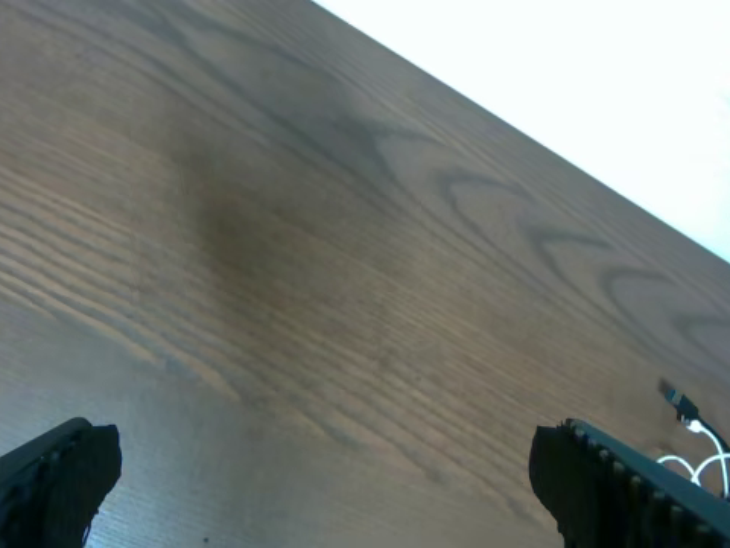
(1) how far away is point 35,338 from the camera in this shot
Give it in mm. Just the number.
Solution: 310
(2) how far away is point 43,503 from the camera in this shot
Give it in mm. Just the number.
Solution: 77
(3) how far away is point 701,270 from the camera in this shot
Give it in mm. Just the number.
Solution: 583
